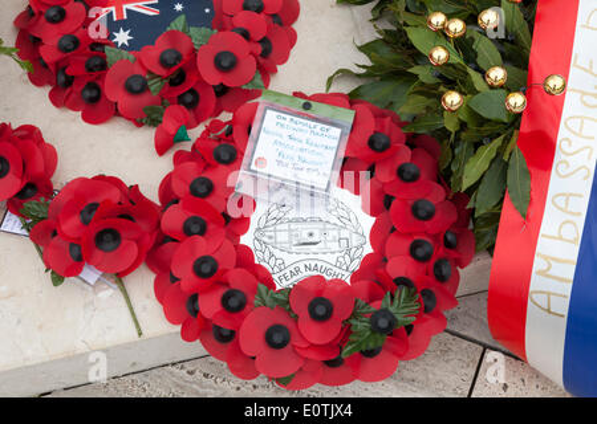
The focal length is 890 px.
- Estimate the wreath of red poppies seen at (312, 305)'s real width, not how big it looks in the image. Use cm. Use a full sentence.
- Measured across, the wreath of red poppies seen at (312, 305) comes to 42.1 centimetres.
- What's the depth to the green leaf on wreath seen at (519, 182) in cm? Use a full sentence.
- The camera is separated from the green leaf on wreath seen at (519, 182) by 111.6 centimetres.
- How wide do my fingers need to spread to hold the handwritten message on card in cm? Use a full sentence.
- The real-world width of the handwritten message on card is close to 10.8 centimetres.
